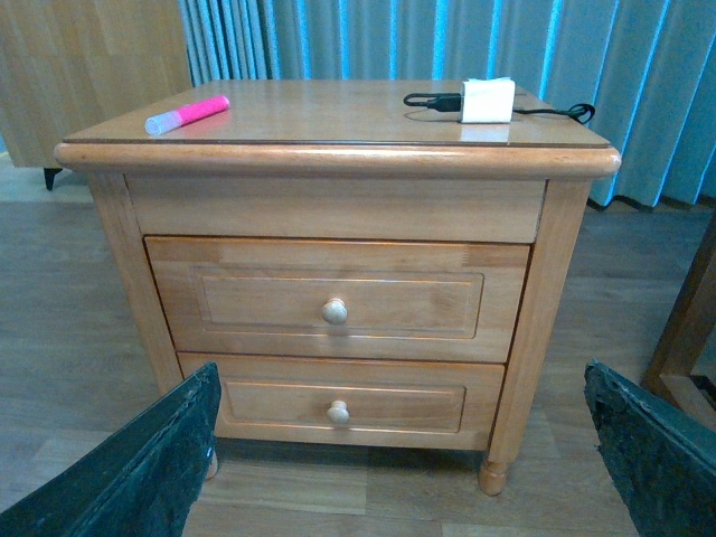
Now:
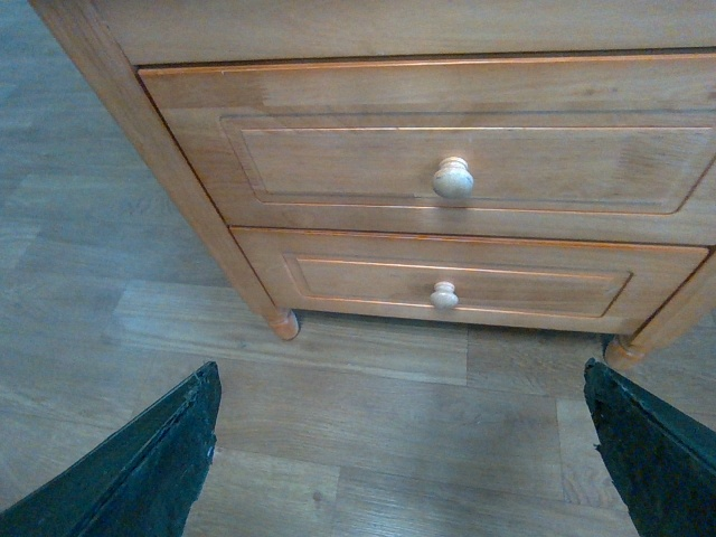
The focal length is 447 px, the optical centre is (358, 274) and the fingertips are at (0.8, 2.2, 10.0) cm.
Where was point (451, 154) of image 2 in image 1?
[333, 296]
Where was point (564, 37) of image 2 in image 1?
[383, 232]
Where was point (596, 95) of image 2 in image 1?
[407, 262]
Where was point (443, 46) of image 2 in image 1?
[324, 233]
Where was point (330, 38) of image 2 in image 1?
[263, 226]
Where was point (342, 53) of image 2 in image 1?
[269, 234]
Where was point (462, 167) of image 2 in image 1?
[340, 304]
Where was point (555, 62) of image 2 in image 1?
[381, 244]
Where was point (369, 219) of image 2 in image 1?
[282, 345]
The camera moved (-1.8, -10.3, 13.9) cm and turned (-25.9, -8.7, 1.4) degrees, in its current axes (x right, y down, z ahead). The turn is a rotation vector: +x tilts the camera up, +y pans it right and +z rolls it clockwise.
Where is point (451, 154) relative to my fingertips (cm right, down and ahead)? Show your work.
In image 1: (333, 296)
Lens distortion: small
Corrected for the turn = (333, 296) rotated by (25.9, 8.7, -1.4) degrees = (401, 83)
Disparity in y = 83 − 154 = -71 px
Pixels from centre = 83 − 274 = -191 px
Depth = (focal length × move down − pixels from centre × move ahead) ÷ disparity = (447 × (-10.3) − (-191) × 13.9) ÷ (-71) = (-4604.1 − (-2654.9)) ÷ (-71) = -1949.2 ÷ (-71) = 27.5 cm
Right of the camera = (x − centre x) × depth ÷ focal length = (451 − 358) × 27.5 ÷ 447 = 5.7 cm
Down from the camera = (y − centre y) × depth ÷ focal length = (154 − 274) × 27.5 ÷ 447 = -7.4 cm
Offset = (right, down, depth) − fingertips = (5.7, -7.4, 27.5) − (0.8, 2.2, 10.0) = (4.9, -9.6, 17.5) cm
Between the fingers? no
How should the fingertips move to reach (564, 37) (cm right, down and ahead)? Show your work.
In image 1: (383, 232)
Lens distortion: small
Corrected for the turn = (383, 232) rotated by (25.9, 8.7, -1.4) degrees = (460, -3)
Disparity in x = 460 − 564 = -104 px
Pixels from centre = 460 − 358 = 102 px
Depth = (focal length × move right − pixels from centre × move ahead) ÷ disparity = (447 × (-1.8) − 102 × 13.9) ÷ (-104) = (-804.6 − 1417.8) ÷ (-104) = -2222.4 ÷ (-104) = 21.4 cm
Right of the camera = (x − centre x) × depth ÷ focal length = (564 − 358) × 21.4 ÷ 447 = 9.9 cm
Down from the camera = (y − centre y) × depth ÷ focal length = (37 − 274) × 21.4 ÷ 447 = -11.3 cm
Offset = (right, down, depth) − fingertips = (9.9, -11.3, 21.4) − (0.8, 2.2, 10.0) = (9.1, -13.5, 11.4) cm
Between the fingers? no
